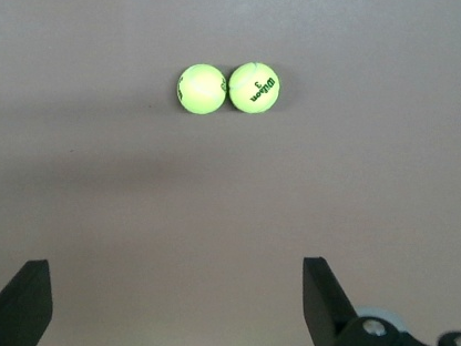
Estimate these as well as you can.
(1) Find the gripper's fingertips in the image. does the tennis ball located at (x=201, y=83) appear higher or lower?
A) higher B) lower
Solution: A
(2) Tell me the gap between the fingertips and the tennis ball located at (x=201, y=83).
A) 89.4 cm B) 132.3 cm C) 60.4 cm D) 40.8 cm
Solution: D
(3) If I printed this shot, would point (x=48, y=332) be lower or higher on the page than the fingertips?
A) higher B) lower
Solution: B
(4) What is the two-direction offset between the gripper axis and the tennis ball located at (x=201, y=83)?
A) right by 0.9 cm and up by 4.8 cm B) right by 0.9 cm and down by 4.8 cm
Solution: A
